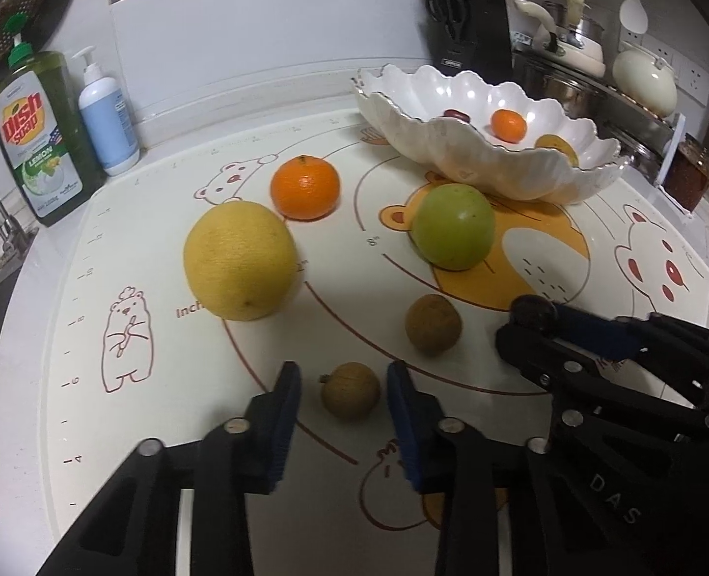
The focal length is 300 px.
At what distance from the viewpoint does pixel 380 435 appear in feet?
0.369

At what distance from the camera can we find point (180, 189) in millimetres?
237

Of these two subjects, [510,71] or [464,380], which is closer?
[464,380]

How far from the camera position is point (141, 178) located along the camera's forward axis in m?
0.265

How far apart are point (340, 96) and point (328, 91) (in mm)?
22

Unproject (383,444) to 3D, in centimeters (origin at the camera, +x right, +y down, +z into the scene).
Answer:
(1.2, 6.3, 11.0)

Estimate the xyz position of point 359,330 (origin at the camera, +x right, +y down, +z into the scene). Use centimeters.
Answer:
(0.3, 2.0, 14.5)

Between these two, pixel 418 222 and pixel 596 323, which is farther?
pixel 418 222

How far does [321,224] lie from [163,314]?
0.116 metres

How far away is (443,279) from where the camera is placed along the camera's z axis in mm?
166

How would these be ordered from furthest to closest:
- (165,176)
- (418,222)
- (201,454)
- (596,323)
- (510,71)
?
(510,71)
(165,176)
(418,222)
(596,323)
(201,454)

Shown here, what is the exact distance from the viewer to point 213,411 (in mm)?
116

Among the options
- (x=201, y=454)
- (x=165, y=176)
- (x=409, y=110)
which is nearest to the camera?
(x=201, y=454)

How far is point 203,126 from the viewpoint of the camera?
353mm

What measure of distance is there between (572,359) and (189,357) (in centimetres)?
17.1

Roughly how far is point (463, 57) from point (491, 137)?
218 millimetres

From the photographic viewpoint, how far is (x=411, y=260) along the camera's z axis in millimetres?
176

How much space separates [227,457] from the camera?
0.062m

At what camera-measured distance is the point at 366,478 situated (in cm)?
10.0

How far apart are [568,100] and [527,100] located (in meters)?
0.254

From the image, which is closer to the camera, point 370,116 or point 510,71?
point 370,116

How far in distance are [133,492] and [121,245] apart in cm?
21.6

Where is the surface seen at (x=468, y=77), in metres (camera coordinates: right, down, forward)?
(0.157, -0.285, 0.316)
